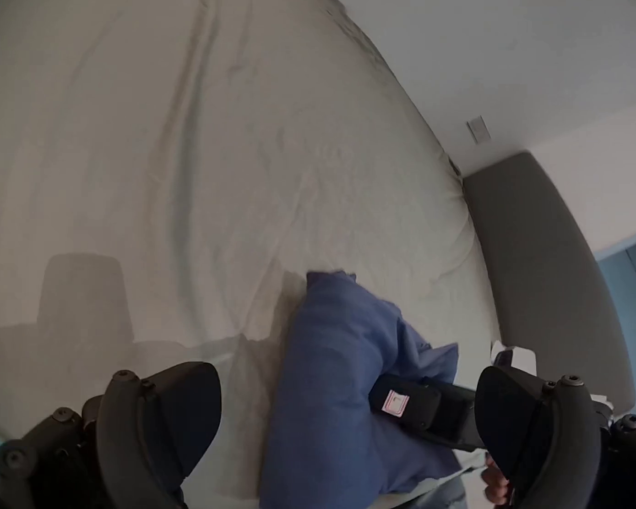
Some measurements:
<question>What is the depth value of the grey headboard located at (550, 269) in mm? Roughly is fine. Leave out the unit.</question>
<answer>788</answer>
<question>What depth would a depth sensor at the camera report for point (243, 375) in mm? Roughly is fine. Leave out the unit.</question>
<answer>135</answer>
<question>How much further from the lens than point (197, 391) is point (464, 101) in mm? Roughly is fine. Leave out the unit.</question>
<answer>1015</answer>
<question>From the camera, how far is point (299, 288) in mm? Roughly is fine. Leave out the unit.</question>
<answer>190</answer>
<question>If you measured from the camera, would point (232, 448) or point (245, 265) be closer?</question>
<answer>point (232, 448)</answer>
